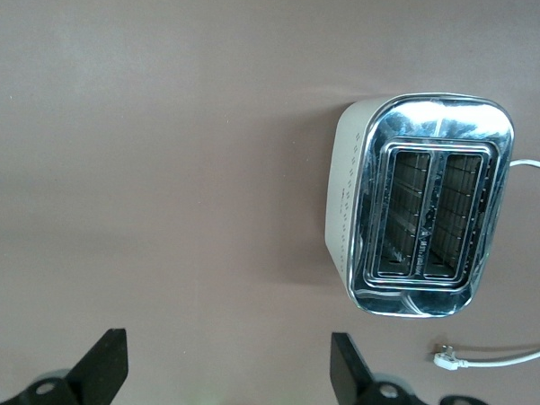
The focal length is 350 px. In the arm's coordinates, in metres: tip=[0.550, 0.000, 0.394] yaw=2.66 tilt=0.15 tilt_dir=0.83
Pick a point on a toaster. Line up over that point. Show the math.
Toaster: pixel (423, 229)
Spot straight below the gripper: (254, 186)
Offset right in the picture ~ 0.189 m
Offset up in the picture ~ -0.015 m
Picture right, in the arm's axes = (cos(yaw), sin(yaw)) = (cos(2.66), sin(2.66)) = (-0.886, 0.463)
Picture up, in the arm's axes = (-sin(yaw), cos(yaw)) = (-0.463, -0.886)
Move = offset right * picture right + offset up * picture up = 0.189 * (-0.886, 0.463) + (-0.015) * (-0.463, -0.886) = (-0.161, 0.101) m
New position = tip + move = (0.550, 0.000) + (-0.161, 0.101) = (0.389, 0.101) m
Length of the move = sqrt((-0.161)**2 + 0.101**2) = 0.190 m
Lined up already (within 0.02 m)? 0.190 >= 0.02, so no
